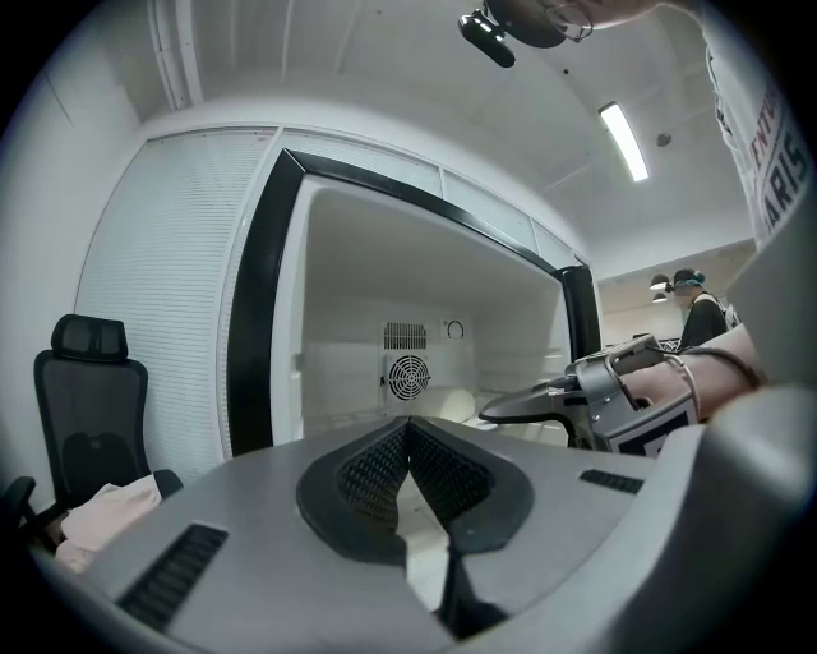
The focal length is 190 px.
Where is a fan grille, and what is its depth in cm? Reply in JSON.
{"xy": [405, 378], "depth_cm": 32.2}
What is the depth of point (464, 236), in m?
0.155
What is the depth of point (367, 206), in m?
0.116
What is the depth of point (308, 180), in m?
0.092
